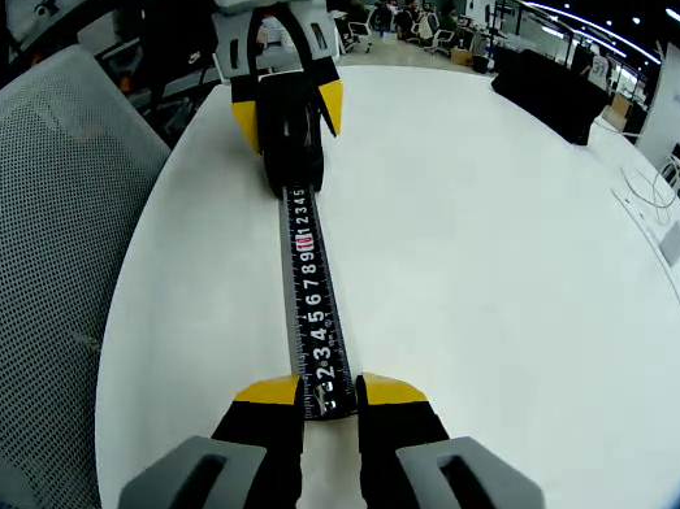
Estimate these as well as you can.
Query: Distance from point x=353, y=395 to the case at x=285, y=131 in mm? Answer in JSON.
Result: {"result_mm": 162}
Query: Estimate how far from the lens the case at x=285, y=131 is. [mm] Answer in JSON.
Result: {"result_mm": 169}
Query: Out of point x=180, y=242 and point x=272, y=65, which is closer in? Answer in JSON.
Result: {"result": "point x=180, y=242"}
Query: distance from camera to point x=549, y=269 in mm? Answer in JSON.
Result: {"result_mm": 170}
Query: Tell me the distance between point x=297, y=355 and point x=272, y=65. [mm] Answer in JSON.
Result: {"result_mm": 1013}
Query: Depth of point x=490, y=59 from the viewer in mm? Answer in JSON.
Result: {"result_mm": 3111}
